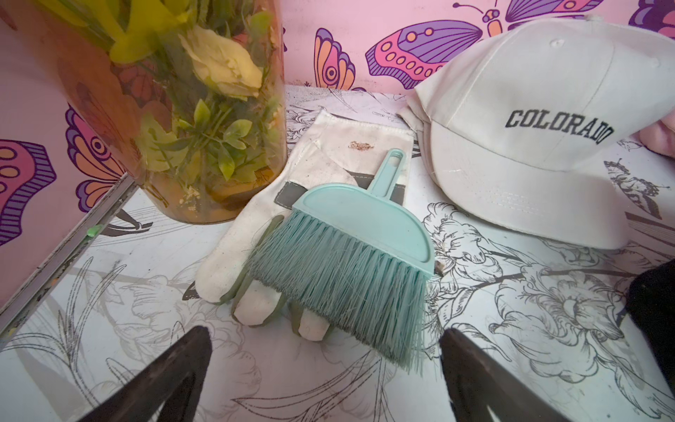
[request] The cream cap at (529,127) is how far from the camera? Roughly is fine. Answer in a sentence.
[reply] The range from the camera to the cream cap at (529,127) is 21 cm.
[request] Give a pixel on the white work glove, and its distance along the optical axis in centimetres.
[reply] (225,262), 18 cm
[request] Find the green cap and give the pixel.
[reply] I don't see a green cap.
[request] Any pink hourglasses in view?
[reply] No
